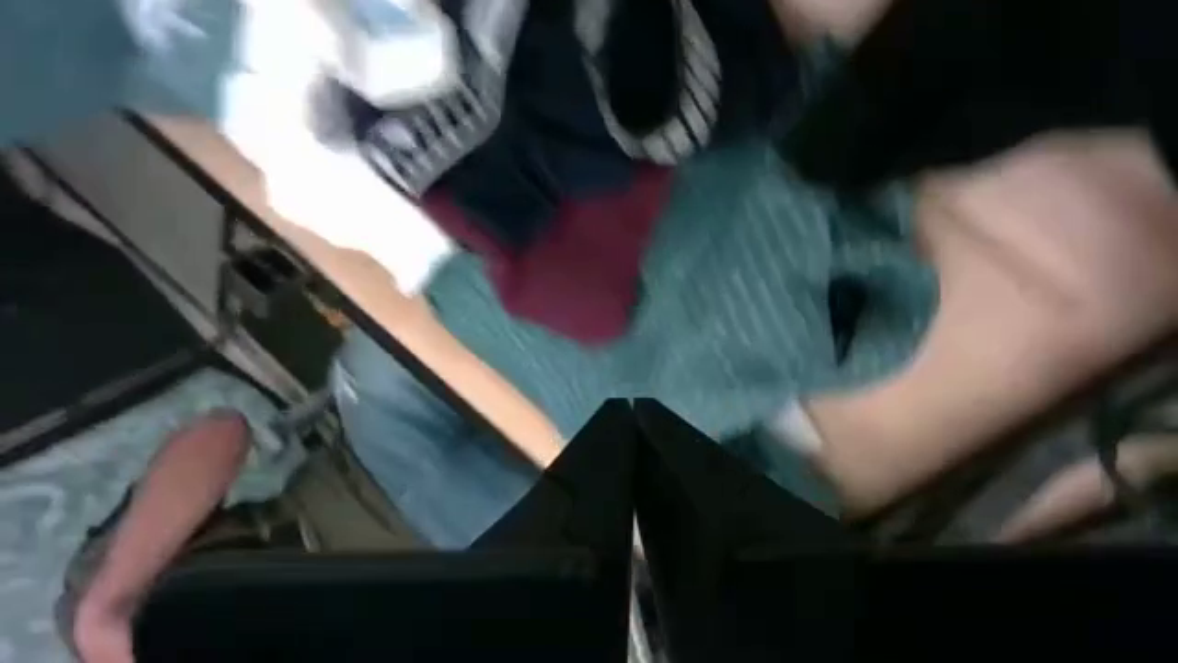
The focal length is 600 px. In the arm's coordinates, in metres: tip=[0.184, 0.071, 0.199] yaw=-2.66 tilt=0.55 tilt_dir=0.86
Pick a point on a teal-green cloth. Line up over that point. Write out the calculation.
Teal-green cloth: at (739, 277)
Going straight down, the gripper lands at: (842, 156)
Error right in the image ≈ -0.038 m
Error up in the image ≈ -0.068 m
Image right, in the arm's axes = (cos(yaw), sin(yaw)) = (cos(-2.66), sin(-2.66)) = (-0.886, -0.463)
Image up, in the arm's axes = (-sin(yaw), cos(yaw)) = (0.463, -0.886)
Move = error right · image right + error up · image up = -0.038 · (-0.886, -0.463) + (-0.068) · (0.463, -0.886) = (0.002, 0.078) m
New position = tip + move = (0.184, 0.071) + (0.002, 0.078) = (0.186, 0.149) m
Distance to move = √(0.002² + 0.078²) = 0.078 m
Lined up before the move (within 0.02 m)? 0.078 ≥ 0.02, so no
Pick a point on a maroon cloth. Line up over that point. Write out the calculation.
Maroon cloth: at (573, 258)
Going straight down, the gripper lands at: (842, 156)
Error right in the image ≈ -0.114 m
Error up in the image ≈ -0.059 m
Image right, in the arm's axes = (cos(yaw), sin(yaw)) = (cos(-2.66), sin(-2.66)) = (-0.886, -0.463)
Image up, in the arm's axes = (-sin(yaw), cos(yaw)) = (0.463, -0.886)
Move = error right · image right + error up · image up = -0.114 · (-0.886, -0.463) + (-0.059) · (0.463, -0.886) = (0.074, 0.105) m
New position = tip + move = (0.184, 0.071) + (0.074, 0.105) = (0.258, 0.176) m
Distance to move = √(0.074² + 0.105²) = 0.128 m
Lined up before the move (within 0.02 m)? 0.128 ≥ 0.02, so no
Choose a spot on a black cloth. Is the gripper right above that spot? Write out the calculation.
Black cloth: at (551, 111)
Going straight down, the gripper lands at: (842, 156)
Error right in the image ≈ -0.114 m
Error up in the image ≈ 0.018 m
Image right, in the arm's axes = (cos(yaw), sin(yaw)) = (cos(-2.66), sin(-2.66)) = (-0.886, -0.463)
Image up, in the arm's axes = (-sin(yaw), cos(yaw)) = (0.463, -0.886)
Move = error right · image right + error up · image up = -0.114 · (-0.886, -0.463) + 0.018 · (0.463, -0.886) = (0.109, 0.037) m
New position = tip + move = (0.184, 0.071) + (0.109, 0.037) = (0.293, 0.108) m
Distance to move = √(0.109² + 0.037²) = 0.115 m
Lined up (within 0.02 m)? 0.115 ≥ 0.02, so no
